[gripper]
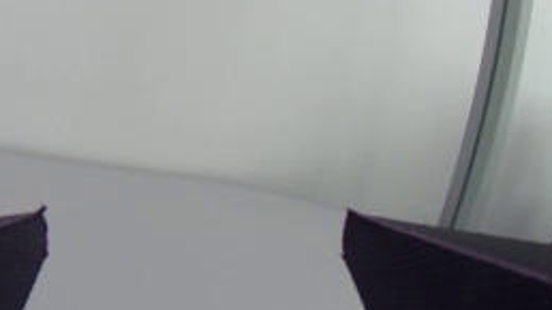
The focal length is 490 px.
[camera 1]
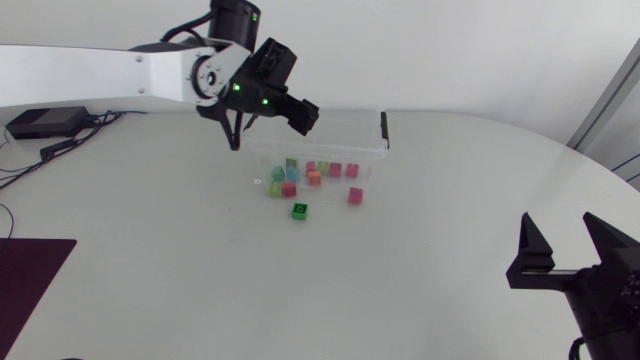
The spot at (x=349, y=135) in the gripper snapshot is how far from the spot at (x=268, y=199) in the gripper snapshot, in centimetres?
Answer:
21.6 centimeters
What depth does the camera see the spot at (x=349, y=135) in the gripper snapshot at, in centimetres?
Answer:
90.1 centimeters
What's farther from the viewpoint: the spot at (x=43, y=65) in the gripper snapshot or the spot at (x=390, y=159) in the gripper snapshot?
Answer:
the spot at (x=390, y=159) in the gripper snapshot
